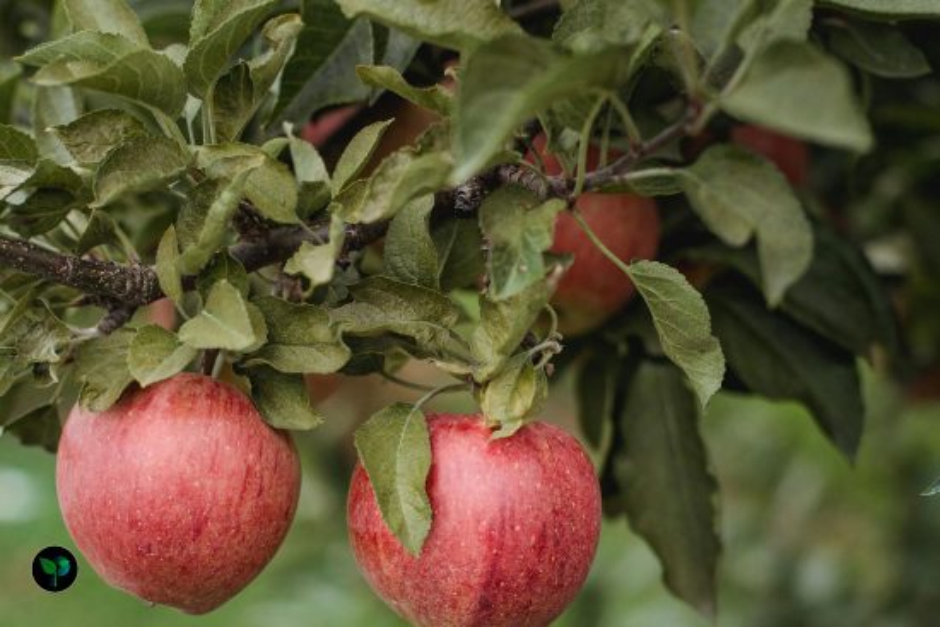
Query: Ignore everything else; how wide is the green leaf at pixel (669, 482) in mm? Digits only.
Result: 34
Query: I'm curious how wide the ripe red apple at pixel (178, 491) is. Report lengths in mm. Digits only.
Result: 71
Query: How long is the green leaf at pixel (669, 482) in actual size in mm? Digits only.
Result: 101
